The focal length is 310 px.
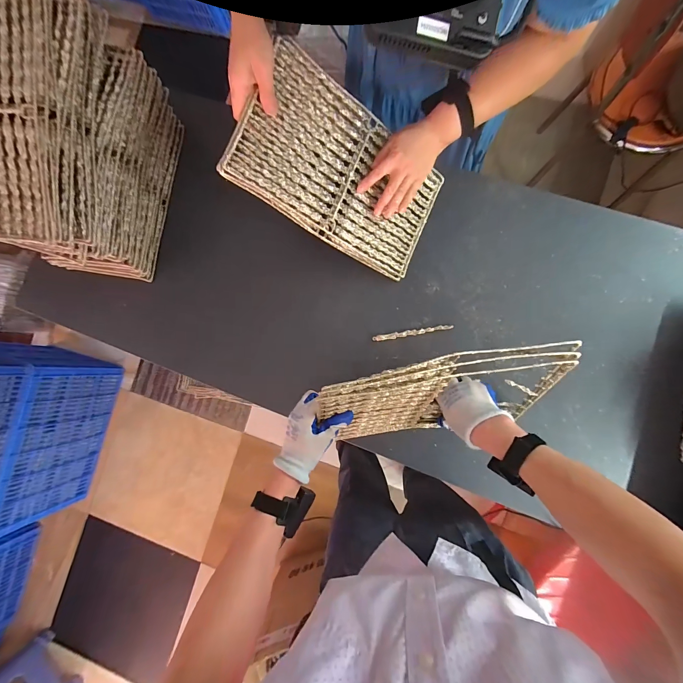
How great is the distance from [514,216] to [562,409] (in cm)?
37.9

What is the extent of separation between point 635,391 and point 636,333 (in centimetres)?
10.8

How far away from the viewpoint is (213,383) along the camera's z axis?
0.700 m

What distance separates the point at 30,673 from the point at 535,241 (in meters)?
2.396

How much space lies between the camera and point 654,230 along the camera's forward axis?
551 millimetres

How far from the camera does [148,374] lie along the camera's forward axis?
1.431 metres

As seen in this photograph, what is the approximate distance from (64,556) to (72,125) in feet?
6.075

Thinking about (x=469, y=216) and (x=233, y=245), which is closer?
(x=469, y=216)

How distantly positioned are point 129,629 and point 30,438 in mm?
987

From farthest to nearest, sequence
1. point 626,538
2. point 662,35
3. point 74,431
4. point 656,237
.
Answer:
point 74,431 → point 662,35 → point 656,237 → point 626,538

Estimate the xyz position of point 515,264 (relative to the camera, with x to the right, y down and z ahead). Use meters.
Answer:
(0.341, -0.149, 0.603)

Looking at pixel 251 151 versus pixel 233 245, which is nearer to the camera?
pixel 251 151

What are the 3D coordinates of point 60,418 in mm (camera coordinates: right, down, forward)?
(-1110, 307, 1205)

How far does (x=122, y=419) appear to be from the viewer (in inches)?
56.26

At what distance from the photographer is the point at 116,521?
4.232 ft

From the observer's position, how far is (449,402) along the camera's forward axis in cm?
51.1

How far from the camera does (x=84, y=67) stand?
19.15 inches

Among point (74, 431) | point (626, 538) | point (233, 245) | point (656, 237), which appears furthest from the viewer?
point (74, 431)

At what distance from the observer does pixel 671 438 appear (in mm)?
558

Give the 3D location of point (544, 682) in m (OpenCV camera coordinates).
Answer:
(0.136, 0.228, 0.199)

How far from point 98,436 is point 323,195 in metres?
1.540

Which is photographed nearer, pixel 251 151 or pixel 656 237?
pixel 251 151

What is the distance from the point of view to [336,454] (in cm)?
118.0
